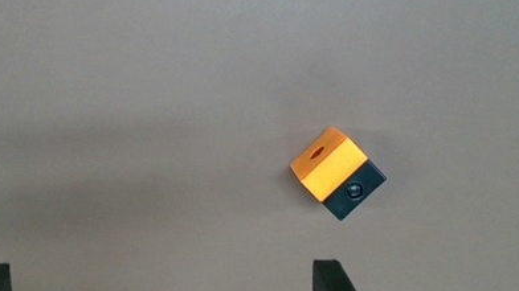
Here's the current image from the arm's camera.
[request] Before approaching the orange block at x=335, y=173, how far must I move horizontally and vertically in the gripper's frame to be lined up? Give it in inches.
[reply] Right by 6.5 inches, then down by 3.3 inches
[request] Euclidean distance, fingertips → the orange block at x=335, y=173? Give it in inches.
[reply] Around 16.9 inches
